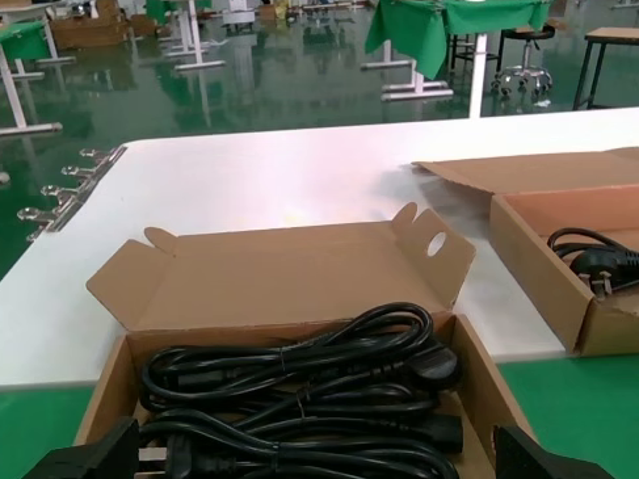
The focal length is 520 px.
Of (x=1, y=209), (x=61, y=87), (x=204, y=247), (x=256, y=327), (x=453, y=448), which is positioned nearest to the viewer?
(x=453, y=448)

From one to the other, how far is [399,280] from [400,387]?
12.2 centimetres

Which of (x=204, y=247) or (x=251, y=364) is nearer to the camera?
(x=251, y=364)

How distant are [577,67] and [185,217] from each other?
4.460m

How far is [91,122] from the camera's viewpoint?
3.632 meters

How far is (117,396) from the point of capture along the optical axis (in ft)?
1.063

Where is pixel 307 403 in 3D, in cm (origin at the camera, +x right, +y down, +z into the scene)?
(-0.8, 10.5, 32.9)

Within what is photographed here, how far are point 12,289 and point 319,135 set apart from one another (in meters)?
0.503

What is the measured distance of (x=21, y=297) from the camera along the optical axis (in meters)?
0.472

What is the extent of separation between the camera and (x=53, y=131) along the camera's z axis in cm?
348.6

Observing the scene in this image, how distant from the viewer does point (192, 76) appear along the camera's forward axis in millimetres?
4749

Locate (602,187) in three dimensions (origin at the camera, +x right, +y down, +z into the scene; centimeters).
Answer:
(26.6, -5.0, 49.5)

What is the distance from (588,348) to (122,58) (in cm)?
618.2

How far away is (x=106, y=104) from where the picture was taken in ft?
13.272

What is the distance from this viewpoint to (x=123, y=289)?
39.8 centimetres

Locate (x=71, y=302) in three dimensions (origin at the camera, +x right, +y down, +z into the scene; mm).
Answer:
(-229, 58, 463)

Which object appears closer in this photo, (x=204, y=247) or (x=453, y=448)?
(x=453, y=448)

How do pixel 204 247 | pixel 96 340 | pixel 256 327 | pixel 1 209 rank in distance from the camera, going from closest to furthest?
pixel 256 327 → pixel 96 340 → pixel 204 247 → pixel 1 209

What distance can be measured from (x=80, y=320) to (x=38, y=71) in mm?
5883

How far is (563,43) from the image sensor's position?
202.83 inches

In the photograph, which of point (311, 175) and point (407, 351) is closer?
point (407, 351)

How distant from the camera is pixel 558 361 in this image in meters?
0.377

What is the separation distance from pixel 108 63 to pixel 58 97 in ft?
4.407
